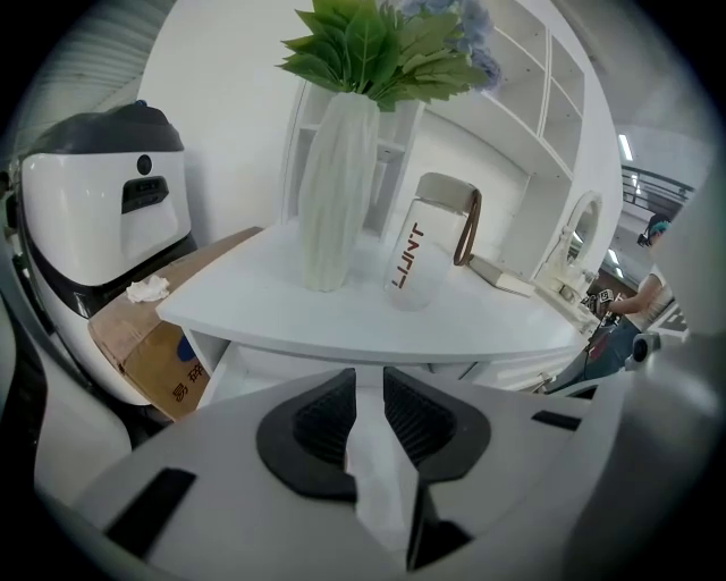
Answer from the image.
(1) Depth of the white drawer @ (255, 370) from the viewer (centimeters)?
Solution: Close to 26.3 cm.
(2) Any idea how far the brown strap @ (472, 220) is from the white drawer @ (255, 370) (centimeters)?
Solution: The distance is about 39.1 cm.
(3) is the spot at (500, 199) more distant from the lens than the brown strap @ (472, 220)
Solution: yep
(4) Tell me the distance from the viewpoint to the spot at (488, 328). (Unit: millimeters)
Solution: The camera is 223 mm from the spot at (488, 328).
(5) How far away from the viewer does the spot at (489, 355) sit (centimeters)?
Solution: Estimated at 17.8 cm.
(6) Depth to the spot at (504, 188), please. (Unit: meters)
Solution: Its depth is about 0.596 m.
